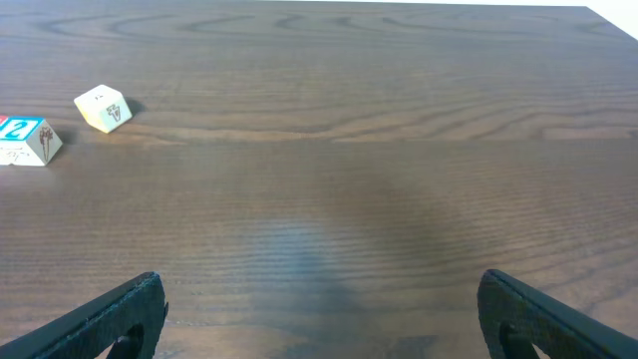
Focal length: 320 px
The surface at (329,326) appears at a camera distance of 207 millimetres.
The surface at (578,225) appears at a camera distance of 266 millimetres.
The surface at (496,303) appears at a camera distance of 84 millimetres.
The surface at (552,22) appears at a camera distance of 524 millimetres.
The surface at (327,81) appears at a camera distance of 385 millimetres.
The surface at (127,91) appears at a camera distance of 357 millimetres.
